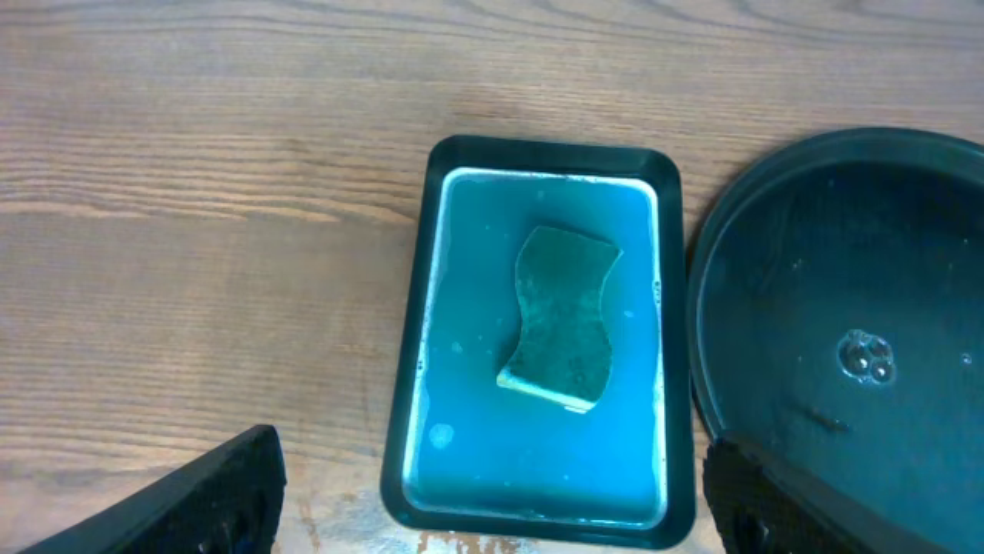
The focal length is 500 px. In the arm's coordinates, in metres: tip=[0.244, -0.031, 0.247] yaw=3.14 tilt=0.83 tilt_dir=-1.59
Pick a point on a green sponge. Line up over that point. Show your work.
Green sponge: at (558, 367)
Where the gripper would land: (486, 467)
Offset right in the picture ≈ 0.046 m
Offset up in the picture ≈ 0.061 m
Picture right, in the arm's axes = (cos(yaw), sin(yaw)) = (cos(3.14), sin(3.14)) = (-1.000, 0.002)
Picture up, in the arm's axes = (-sin(yaw), cos(yaw)) = (-0.002, -1.000)
Move = offset right · picture right + offset up · picture up = 0.046 · (-1.000, 0.002) + 0.061 · (-0.002, -1.000) = (-0.046, -0.061) m
New position = tip + move = (0.244, -0.031) + (-0.046, -0.061) = (0.198, -0.092) m
Distance to move = √((-0.046)² + (-0.061)²) = 0.076 m
Lined up already (within 0.02 m)? 0.076 ≥ 0.02, so no
